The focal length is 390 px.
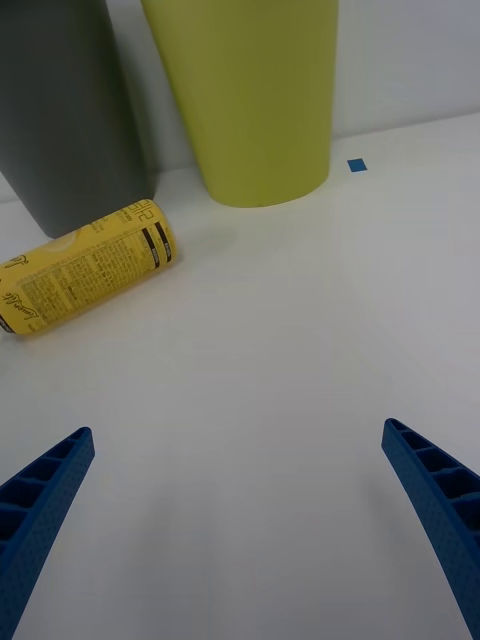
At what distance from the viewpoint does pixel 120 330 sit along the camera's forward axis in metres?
0.33

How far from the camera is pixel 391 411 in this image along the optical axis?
232mm

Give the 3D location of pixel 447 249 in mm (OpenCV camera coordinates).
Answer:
(179, -61, 334)

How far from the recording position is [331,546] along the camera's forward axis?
18.5 cm

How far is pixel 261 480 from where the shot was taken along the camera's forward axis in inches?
8.48

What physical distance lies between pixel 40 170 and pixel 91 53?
0.12 meters

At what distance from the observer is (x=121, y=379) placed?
0.29 metres

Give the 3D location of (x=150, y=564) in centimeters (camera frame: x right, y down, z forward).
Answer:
(-4.4, 12.2, 19.4)

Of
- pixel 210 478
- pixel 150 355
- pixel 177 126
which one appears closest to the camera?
pixel 210 478

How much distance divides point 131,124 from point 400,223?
0.33 meters

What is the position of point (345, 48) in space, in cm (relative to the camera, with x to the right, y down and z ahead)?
(13.6, -34.6, 49.2)

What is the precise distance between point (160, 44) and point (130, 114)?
10.3cm

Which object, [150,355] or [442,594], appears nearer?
[442,594]

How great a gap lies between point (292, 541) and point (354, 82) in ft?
1.82

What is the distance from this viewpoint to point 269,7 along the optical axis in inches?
12.30

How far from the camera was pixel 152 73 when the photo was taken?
510 millimetres

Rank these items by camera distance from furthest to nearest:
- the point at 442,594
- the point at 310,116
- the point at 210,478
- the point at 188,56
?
the point at 310,116 → the point at 188,56 → the point at 210,478 → the point at 442,594

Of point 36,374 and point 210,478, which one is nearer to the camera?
point 210,478

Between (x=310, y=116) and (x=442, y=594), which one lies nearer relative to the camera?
(x=442, y=594)

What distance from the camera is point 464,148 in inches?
18.44

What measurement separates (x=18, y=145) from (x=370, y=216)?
0.36 metres

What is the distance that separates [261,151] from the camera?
40.4 centimetres

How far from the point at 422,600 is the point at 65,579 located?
169mm
